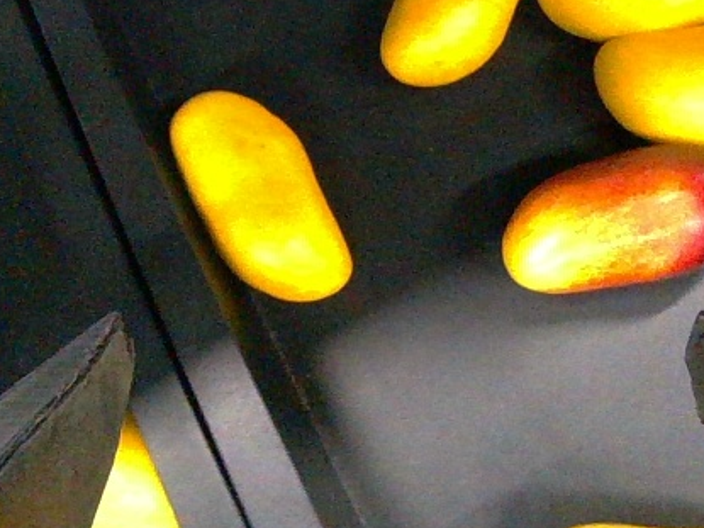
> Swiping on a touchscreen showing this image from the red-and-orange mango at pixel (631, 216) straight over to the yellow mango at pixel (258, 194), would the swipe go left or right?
left
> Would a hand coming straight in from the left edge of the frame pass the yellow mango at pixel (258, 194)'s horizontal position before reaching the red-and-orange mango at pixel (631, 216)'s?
yes
